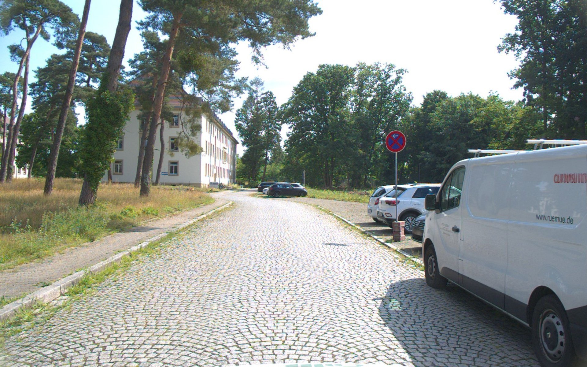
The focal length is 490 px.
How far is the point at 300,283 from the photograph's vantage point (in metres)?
7.66

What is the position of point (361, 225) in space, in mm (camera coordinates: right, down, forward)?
(2431, 1639, 19032)

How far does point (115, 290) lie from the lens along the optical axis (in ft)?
23.6

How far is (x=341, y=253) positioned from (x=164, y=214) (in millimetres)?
11144

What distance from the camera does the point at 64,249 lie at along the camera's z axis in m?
10.2

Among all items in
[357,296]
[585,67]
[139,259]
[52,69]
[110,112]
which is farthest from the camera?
[52,69]

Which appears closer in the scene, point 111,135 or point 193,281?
point 193,281

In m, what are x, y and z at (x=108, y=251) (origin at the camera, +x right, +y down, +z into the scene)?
(-4.05, 1.44, 10.54)

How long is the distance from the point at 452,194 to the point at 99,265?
612 centimetres

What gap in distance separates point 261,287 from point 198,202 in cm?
2313

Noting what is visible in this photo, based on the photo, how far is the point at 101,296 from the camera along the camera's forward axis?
22.4 feet

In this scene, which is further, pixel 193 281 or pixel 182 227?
pixel 182 227

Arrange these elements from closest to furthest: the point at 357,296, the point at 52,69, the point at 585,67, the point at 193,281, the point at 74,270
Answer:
1. the point at 357,296
2. the point at 193,281
3. the point at 74,270
4. the point at 585,67
5. the point at 52,69

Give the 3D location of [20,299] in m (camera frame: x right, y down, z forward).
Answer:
(-3.48, 1.42, 6.18)

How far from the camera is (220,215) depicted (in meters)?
23.0

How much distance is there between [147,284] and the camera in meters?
7.56

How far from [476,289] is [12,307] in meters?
5.53

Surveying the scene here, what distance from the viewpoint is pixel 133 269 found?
8987 millimetres

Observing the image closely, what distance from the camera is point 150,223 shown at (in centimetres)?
1717

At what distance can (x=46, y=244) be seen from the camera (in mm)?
9789

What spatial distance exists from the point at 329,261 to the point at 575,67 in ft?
215

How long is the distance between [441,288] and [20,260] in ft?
23.1

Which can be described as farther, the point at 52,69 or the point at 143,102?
the point at 52,69
